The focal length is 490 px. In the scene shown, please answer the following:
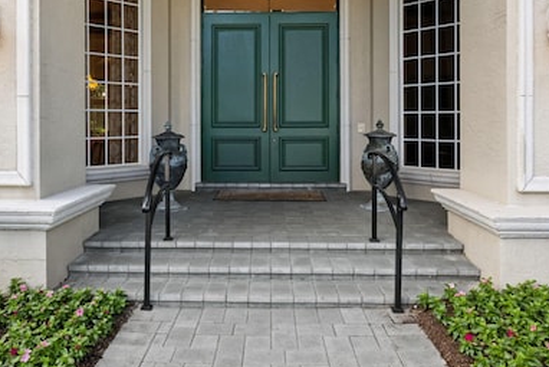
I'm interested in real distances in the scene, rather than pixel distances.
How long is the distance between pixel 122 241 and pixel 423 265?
7.82 ft

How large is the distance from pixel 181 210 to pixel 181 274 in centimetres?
158

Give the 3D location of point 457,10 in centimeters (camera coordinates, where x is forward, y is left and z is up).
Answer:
(568, -214, 202)

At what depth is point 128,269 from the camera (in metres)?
3.76

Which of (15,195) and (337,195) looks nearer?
(15,195)

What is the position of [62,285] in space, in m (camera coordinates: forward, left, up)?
(3.55, 1.55, -0.74)

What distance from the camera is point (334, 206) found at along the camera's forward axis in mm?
5544

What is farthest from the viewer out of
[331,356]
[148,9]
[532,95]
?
[148,9]

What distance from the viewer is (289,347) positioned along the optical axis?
117 inches

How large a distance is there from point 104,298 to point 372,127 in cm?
439

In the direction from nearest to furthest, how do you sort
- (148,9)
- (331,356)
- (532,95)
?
(331,356)
(532,95)
(148,9)

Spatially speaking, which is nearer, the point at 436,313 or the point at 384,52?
the point at 436,313

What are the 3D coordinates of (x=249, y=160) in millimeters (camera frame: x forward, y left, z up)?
(6797, 358, 329)

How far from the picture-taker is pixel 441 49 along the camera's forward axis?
19.3ft

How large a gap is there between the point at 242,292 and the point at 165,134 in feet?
7.09

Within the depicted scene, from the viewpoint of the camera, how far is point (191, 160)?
6.56 meters

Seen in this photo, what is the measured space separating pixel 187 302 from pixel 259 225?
1311 mm

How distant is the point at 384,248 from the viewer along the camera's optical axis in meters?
4.01

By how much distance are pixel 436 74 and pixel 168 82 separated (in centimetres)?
343

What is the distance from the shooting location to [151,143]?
6.30m

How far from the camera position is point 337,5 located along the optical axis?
6600mm

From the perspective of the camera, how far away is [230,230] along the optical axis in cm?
436

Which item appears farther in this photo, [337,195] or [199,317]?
[337,195]
